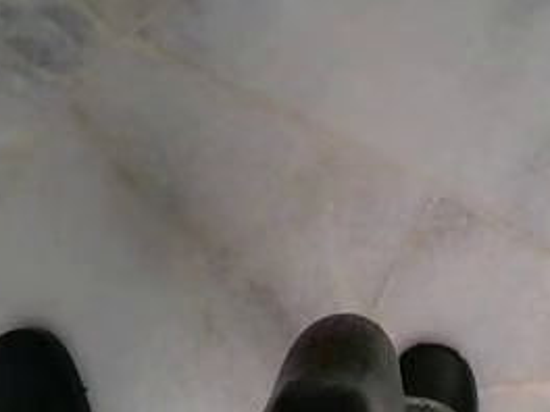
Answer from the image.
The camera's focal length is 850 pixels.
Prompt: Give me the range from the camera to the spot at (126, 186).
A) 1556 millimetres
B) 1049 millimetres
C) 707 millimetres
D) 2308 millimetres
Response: C) 707 millimetres

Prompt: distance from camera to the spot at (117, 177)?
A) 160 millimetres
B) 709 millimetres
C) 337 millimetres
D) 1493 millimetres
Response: B) 709 millimetres

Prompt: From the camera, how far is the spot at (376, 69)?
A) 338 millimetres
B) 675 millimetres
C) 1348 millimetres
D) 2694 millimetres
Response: B) 675 millimetres

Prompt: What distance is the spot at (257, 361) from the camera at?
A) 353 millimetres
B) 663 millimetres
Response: B) 663 millimetres

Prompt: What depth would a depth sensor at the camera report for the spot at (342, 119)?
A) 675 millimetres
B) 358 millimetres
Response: A) 675 millimetres

